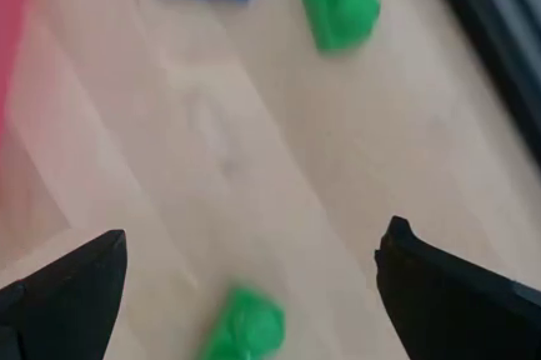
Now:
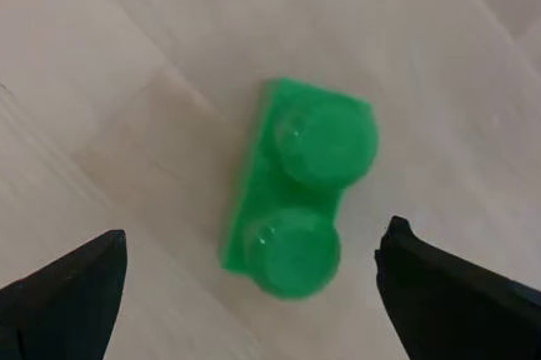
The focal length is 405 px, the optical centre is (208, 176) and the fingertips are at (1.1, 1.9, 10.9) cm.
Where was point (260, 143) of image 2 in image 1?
[226, 322]
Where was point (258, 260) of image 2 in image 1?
out of view
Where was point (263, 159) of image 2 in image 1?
[226, 334]
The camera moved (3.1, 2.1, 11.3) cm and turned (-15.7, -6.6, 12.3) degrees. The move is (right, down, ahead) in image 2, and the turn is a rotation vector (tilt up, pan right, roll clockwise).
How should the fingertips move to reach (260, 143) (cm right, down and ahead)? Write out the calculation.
Same point in image 1: (226, 322)
Lens distortion: small
Without the rotation = (226, 322) rotated by (15.7, 6.6, -12.3) degrees = (289, 195)
Parallax in y = 195 - 143 = 52 px
Pixels from centre = 195 - 176 = 19 px
Depth = (focal length × move down - pixels from centre × move ahead) / parallax = (405 × 2.1 - 19 × 11.3) / 52 = (850.5 - 214.7) / 52 = 635.8 / 52 = 12.2 cm
Right of the camera = (x - centre x) × depth / focal length = (260 - 208) × 12.2 / 405 = 1.6 cm
Down from the camera = (y - centre y) × depth / focal length = (143 - 176) × 12.2 / 405 = -1.0 cm
Offset = (right, down, depth) - fingertips = (1.6, -1.0, 12.2) - (1.1, 1.9, 10.9) = (0.5, -2.9, 1.3) cm
Between the fingers? no
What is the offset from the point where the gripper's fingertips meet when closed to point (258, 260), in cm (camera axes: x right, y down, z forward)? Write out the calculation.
Same point in image 1: out of view, so can't triangulate
Estimated depth ≈ 11.1 cm
Right of the camera = (x - centre x) × depth / focal length = (258 - 208) × 11.1 / 405 = 1.4 cm
Down from the camera = (y - centre y) × depth / focal length = (260 - 176) × 11.1 / 405 = 2.3 cm
Offset = (right, down, depth) - fingertips = (1.4, 2.3, 11.1) - (1.1, 1.9, 10.9) = (0.3, 0.4, 0.2) cm
Between the fingers? yes
